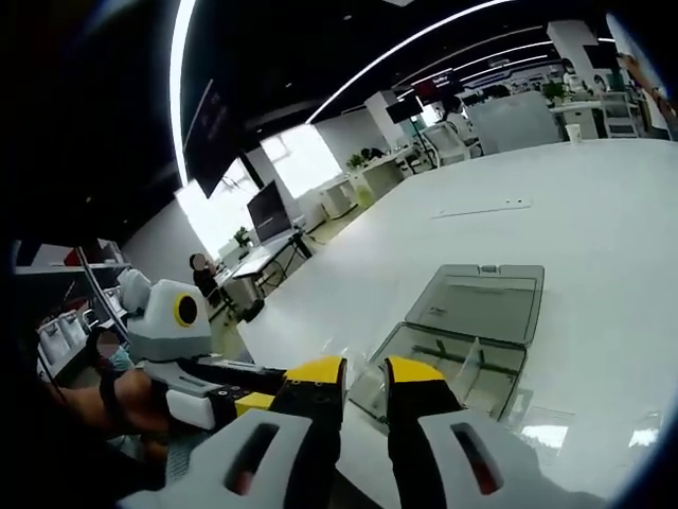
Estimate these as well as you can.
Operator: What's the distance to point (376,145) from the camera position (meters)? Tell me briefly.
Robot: It's 5.804 m away.
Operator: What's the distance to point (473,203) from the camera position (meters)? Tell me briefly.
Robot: It's 0.546 m away.
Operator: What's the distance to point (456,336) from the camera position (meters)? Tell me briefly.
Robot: It's 0.215 m away.
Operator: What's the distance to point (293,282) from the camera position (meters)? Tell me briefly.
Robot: It's 0.747 m away.
